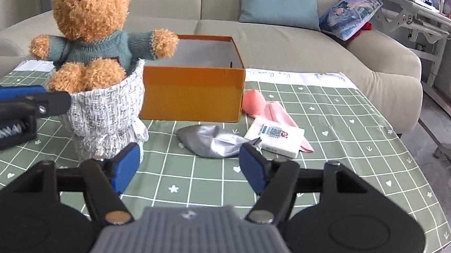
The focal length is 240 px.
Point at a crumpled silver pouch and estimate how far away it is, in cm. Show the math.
Pixel: (210, 139)
Edge pixels: (179, 140), (260, 143)
Apparent size = sqrt((260 - 179)^2 + (143 - 140)^2) = 81 px
Actual size: about 13.6 cm
Depth = focal length * actual size / apparent size = 240 * 13.6 / 81 = 40.3 cm
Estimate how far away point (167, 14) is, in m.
1.325
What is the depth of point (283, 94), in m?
0.566
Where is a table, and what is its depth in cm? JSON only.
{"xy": [340, 118], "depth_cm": 47.1}
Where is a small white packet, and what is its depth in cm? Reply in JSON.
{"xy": [279, 137], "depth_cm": 39.5}
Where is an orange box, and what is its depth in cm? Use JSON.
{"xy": [194, 92], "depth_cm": 43.8}
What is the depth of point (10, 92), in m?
0.146
